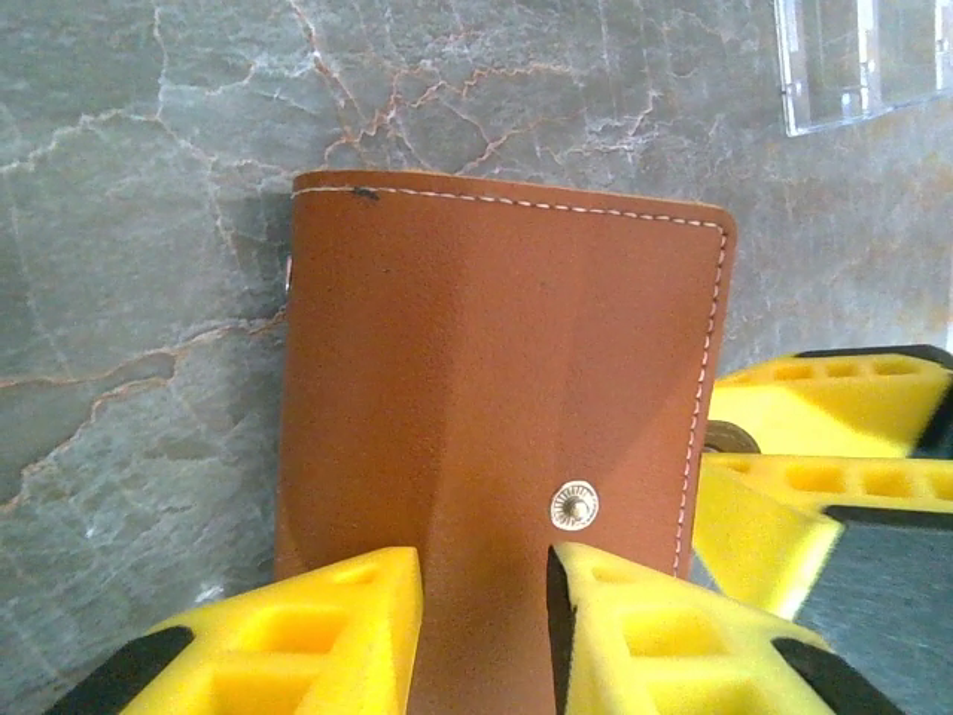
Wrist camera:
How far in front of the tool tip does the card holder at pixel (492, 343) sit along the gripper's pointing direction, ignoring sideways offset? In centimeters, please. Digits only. 1.5
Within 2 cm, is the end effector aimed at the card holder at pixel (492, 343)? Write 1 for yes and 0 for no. 0
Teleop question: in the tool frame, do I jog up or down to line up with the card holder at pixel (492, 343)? up
